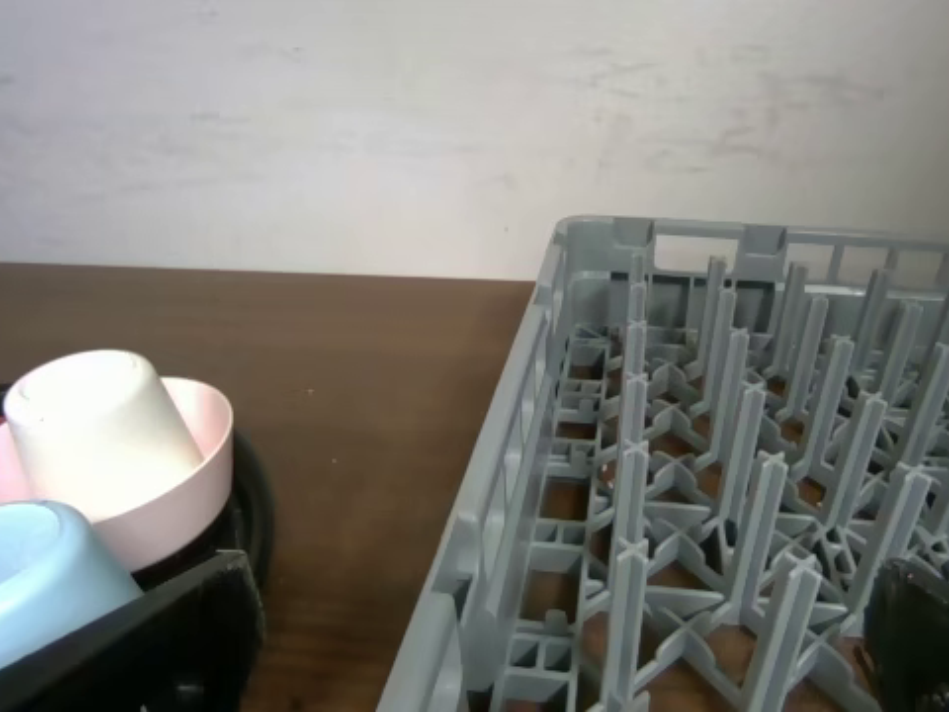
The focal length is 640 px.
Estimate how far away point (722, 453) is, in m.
0.37
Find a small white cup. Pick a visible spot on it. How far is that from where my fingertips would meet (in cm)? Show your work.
Where the fingertips would meet: at (560, 589), depth ≈ 9.5 cm
Small white cup: at (107, 451), depth ≈ 29.6 cm
Forward = object depth - fingertip depth = 29.6 - 9.5 = 20.1 cm
Right of the fingertips ≈ -21.1 cm
Down from the fingertips ≈ 1.1 cm
Total distance = √(forward² + right² + down²) = √(20.1² + (-21.1)² + 1.1²) = 29.2 cm
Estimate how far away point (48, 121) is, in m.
0.57
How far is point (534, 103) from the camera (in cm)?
54.6
